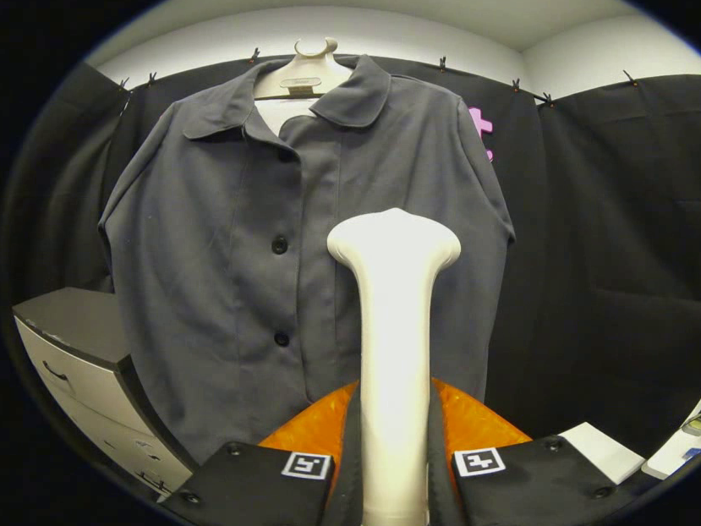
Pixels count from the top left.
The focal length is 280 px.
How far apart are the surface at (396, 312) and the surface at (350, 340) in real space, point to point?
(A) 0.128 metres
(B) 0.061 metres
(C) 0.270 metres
A
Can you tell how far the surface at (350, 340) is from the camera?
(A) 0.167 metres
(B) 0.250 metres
B
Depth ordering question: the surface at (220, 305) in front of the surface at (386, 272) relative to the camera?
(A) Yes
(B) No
B
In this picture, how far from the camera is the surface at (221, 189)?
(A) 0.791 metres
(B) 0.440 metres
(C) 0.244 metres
C
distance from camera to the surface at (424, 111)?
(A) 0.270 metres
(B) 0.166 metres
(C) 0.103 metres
A
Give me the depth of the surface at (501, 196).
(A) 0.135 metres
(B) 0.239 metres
B
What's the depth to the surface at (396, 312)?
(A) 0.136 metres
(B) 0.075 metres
A
